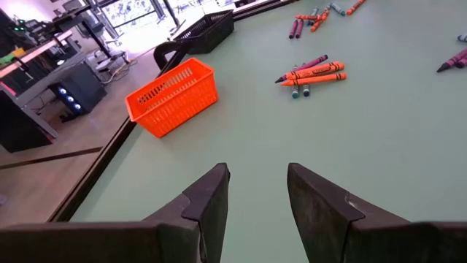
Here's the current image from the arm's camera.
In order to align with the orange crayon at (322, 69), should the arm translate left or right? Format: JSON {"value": "right"}
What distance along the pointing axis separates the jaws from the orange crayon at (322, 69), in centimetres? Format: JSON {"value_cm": 27.4}
